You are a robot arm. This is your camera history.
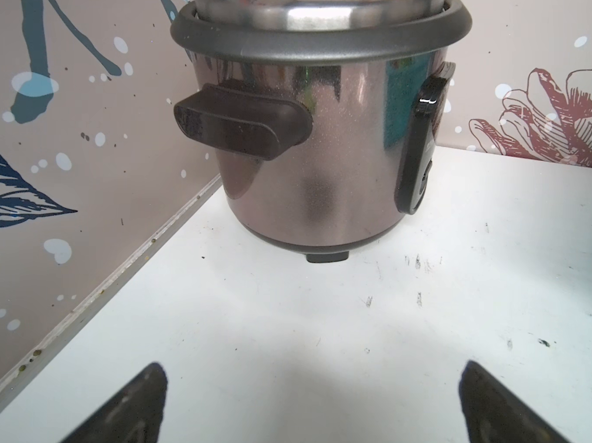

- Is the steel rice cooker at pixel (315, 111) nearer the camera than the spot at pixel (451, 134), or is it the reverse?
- That's the steel rice cooker at pixel (315, 111).
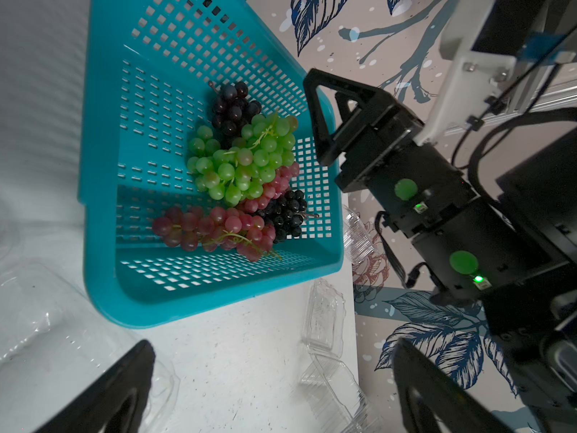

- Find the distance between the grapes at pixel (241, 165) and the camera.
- The camera is 271 millimeters from the grapes at pixel (241, 165).
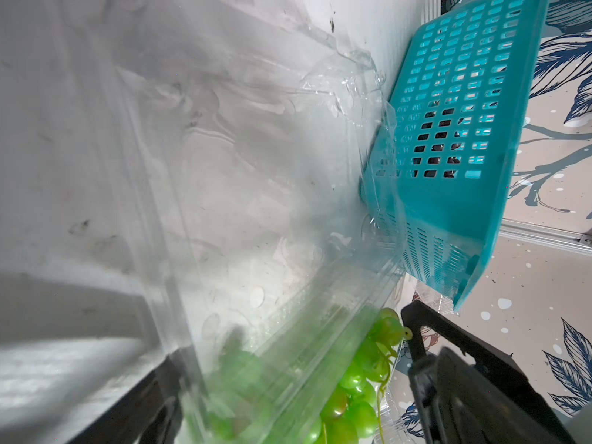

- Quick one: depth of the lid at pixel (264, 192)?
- Roughly 129 millimeters from the viewpoint.
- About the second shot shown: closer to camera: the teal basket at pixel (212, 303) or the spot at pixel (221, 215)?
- Going with the teal basket at pixel (212, 303).
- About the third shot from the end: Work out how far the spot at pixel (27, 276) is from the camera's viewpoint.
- About 264 millimeters.
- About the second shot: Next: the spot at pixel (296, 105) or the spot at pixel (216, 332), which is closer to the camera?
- The spot at pixel (216, 332), I think.
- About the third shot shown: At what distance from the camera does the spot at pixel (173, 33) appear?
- It's roughly 80 millimeters from the lens.
